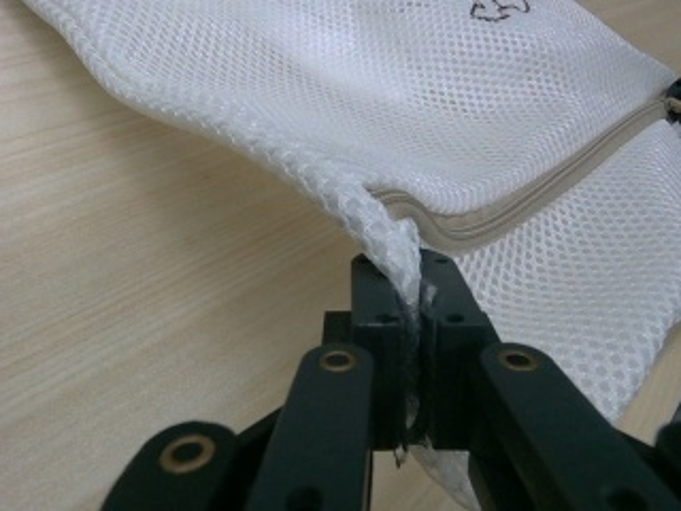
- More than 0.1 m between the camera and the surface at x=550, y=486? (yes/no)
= no
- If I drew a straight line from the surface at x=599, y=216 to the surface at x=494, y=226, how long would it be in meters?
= 0.048
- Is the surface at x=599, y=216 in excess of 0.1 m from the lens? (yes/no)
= yes
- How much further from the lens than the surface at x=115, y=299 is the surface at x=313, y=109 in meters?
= 0.054
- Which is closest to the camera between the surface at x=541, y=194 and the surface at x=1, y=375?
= surface at x=1, y=375
